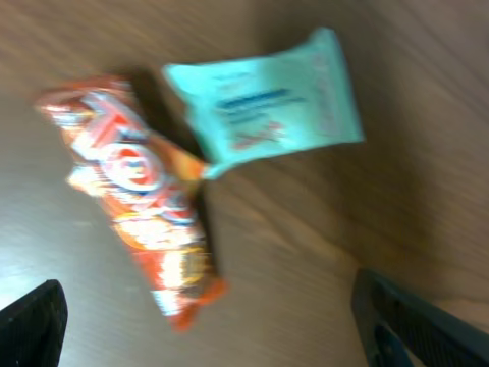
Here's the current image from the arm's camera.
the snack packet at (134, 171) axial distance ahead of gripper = 10.4 centimeters
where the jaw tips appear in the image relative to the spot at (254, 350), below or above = above
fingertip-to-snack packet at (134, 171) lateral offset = 3.8 centimeters left
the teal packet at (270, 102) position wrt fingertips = 4.6 centimeters right; 2.7 centimeters up; 15.6 centimeters forward
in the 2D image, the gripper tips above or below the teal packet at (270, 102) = below
